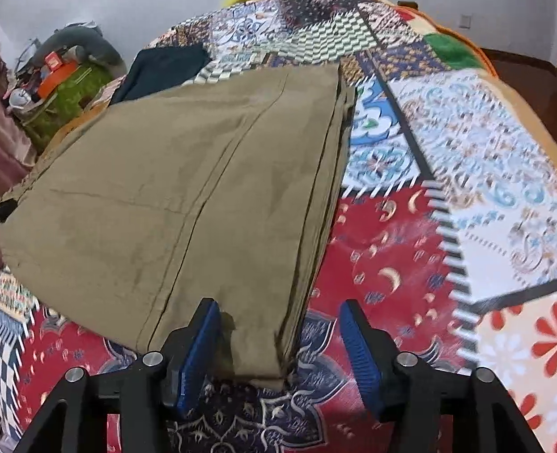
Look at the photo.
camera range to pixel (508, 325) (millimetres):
91
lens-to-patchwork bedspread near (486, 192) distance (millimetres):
138
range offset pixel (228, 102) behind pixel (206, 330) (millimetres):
158
